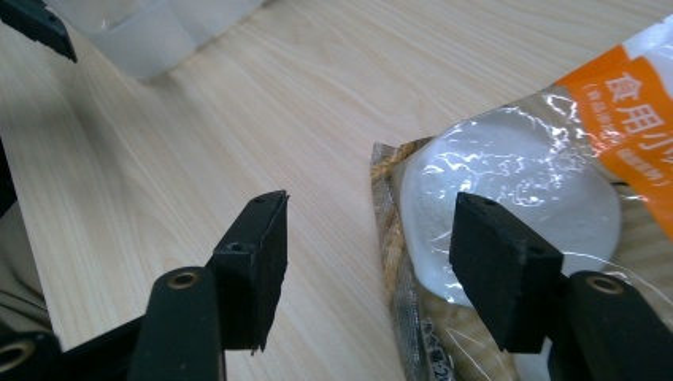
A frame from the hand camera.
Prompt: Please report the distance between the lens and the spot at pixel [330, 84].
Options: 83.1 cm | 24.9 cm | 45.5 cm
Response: 24.9 cm

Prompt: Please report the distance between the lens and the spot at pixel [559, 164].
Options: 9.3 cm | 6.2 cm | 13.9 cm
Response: 13.9 cm

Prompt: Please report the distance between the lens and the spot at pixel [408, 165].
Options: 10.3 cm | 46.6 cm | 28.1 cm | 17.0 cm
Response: 17.0 cm

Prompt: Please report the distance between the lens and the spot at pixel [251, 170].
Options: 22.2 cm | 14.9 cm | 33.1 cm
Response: 22.2 cm

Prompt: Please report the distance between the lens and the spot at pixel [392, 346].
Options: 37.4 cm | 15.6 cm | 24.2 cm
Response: 15.6 cm

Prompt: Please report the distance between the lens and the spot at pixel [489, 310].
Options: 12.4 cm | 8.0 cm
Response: 8.0 cm

